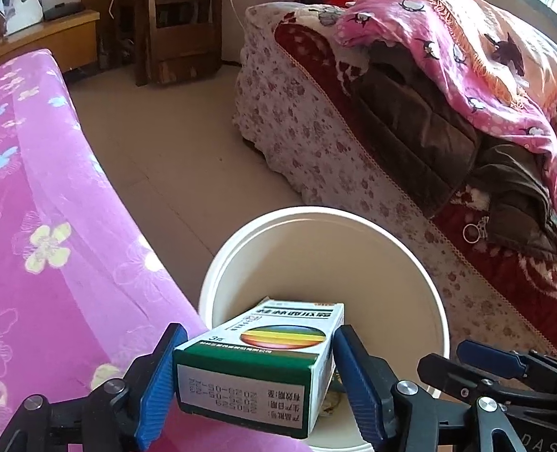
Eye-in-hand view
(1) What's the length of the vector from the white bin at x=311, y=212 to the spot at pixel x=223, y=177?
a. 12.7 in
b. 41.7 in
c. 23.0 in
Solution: c
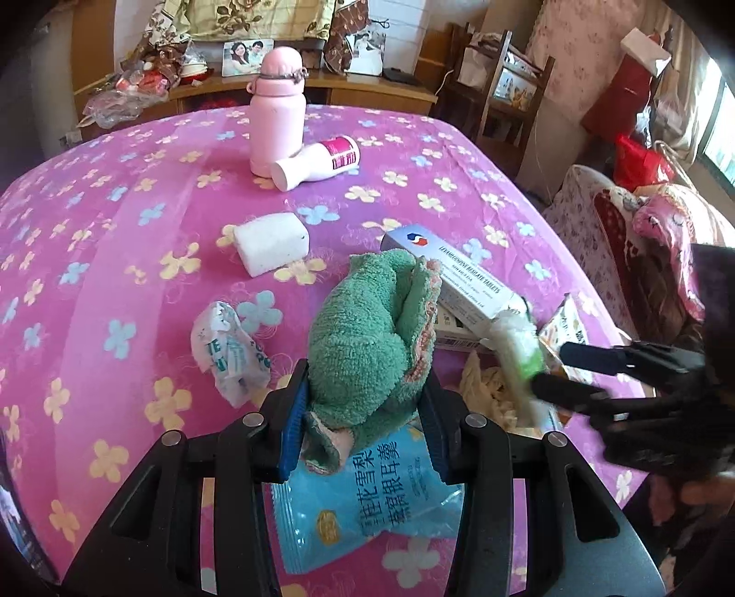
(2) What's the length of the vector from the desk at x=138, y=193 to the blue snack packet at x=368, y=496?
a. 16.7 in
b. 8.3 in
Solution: a
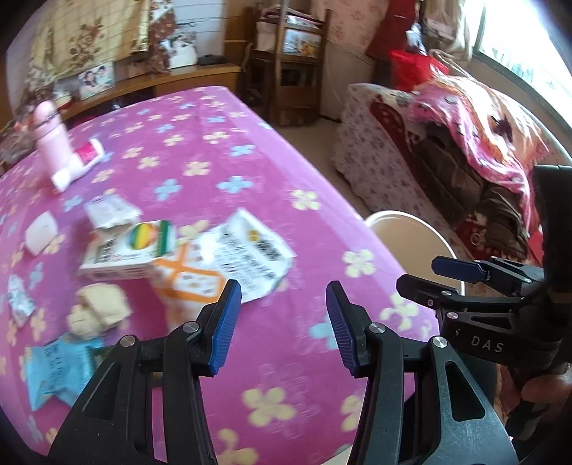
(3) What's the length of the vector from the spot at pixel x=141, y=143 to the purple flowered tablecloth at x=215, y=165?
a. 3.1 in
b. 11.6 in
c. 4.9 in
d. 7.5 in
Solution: d
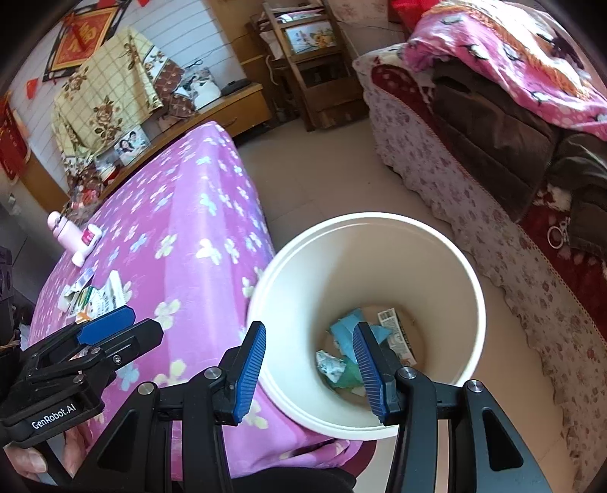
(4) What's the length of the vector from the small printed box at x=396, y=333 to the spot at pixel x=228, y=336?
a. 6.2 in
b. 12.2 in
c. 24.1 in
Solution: b
